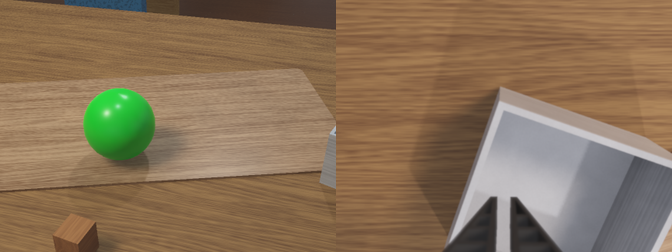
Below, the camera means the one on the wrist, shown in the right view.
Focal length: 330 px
Prompt: What is the depth value of the spot at pixel (398, 121)? I need it in centimeters. Digits only.
Response: 20.8

Prompt: how far apart the spot at pixel (665, 35) and the bin @ (574, 182)
I need it in centimeters. Digits only.
Response: 10.4

Prompt: Which is the more distant of the spot at pixel (615, 139) and the bin @ (574, 182)?
Response: bin @ (574, 182)

Prompt: Is the spot at pixel (662, 202) less than 9.3 cm from the camera? Yes or no?
Response: No

Prompt: What's the range from the camera to the spot at pixel (665, 35)? I need it in centimeters. Digits only.
Response: 19.7

Prompt: Give me the range from the camera to the spot at pixel (405, 216). I need it in centimeters. Digits only.
Response: 22.3

Prompt: Distance of the spot at pixel (387, 141) from the lens? I need it in centimeters. Digits only.
Response: 21.1

Prompt: Along the viewing direction, how far away is the spot at pixel (657, 2)? I need it in centimeters. Digits only.
Response: 19.3

